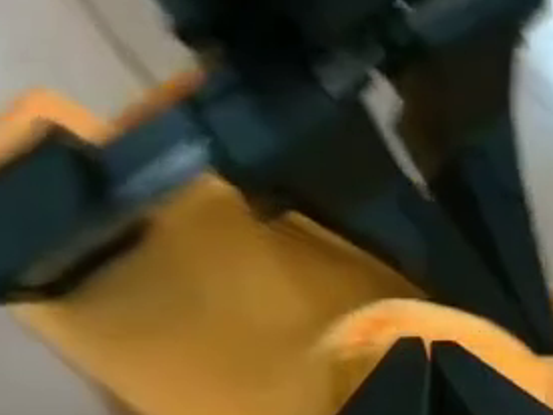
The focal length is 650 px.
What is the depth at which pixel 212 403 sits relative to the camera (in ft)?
0.470

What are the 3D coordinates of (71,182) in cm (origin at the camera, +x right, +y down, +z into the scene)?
(-3.6, -0.4, 12.6)

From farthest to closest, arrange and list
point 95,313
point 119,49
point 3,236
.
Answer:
point 119,49 > point 95,313 > point 3,236

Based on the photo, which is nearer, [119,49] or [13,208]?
[13,208]

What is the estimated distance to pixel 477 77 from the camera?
13.7 cm

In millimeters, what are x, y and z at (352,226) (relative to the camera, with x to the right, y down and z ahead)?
(17, 4, 141)

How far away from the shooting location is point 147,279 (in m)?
0.157

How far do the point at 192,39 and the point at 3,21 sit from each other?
0.600 feet

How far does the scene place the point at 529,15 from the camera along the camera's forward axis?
0.133 meters

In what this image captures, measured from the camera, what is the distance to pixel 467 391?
78 millimetres

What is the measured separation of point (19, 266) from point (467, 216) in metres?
0.093

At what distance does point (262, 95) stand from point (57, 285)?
6.0 centimetres

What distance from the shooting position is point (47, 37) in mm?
280

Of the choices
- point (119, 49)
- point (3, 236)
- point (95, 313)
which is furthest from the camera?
point (119, 49)

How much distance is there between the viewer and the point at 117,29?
27.7 centimetres

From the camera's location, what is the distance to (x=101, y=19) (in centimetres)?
28.4

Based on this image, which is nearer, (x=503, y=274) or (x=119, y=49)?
(x=503, y=274)

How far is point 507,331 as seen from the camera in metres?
0.141

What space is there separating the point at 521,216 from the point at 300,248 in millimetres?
53

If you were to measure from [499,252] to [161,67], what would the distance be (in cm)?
15.8

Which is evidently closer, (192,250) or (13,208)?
(13,208)

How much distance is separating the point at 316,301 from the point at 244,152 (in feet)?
0.135

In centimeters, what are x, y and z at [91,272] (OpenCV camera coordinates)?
(-4.1, 1.5, 15.7)
